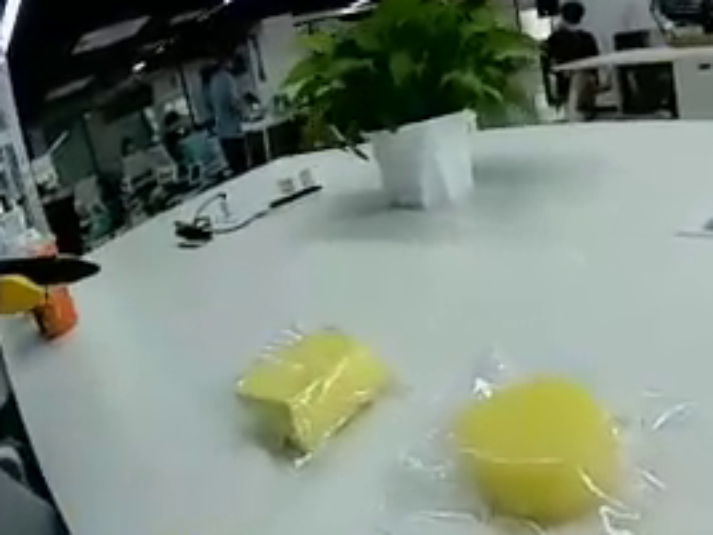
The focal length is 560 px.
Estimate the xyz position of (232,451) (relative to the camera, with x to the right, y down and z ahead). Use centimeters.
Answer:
(-10.0, 13.3, 40.4)

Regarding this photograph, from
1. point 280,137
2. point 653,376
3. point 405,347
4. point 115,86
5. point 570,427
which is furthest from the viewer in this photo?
point 115,86

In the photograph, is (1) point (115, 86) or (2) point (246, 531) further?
(1) point (115, 86)

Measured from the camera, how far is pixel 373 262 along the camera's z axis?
26.56 inches

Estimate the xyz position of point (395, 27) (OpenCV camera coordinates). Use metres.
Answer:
(0.034, -0.325, 0.722)

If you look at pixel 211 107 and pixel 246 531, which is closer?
pixel 246 531

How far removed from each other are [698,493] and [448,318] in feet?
0.930

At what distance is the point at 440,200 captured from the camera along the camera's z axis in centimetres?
83.0

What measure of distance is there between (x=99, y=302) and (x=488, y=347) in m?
0.833

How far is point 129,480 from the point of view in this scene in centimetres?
41.3

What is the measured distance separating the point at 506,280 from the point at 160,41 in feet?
22.772

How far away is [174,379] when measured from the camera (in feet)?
1.839

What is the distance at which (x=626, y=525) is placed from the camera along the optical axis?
0.223 metres

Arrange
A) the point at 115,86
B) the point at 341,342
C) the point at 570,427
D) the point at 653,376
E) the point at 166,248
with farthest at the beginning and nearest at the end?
the point at 115,86
the point at 166,248
the point at 341,342
the point at 653,376
the point at 570,427

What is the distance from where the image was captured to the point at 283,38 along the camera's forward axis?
20.336 feet

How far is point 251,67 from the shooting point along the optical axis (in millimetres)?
6415

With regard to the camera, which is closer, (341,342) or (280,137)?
(341,342)

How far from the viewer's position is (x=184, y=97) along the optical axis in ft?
20.870

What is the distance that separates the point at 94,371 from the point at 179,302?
0.172 meters

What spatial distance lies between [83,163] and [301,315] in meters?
6.433

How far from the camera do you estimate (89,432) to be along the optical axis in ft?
1.693

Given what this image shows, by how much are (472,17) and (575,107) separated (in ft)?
11.195

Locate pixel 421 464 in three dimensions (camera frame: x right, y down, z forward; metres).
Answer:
(0.035, 0.118, 0.322)
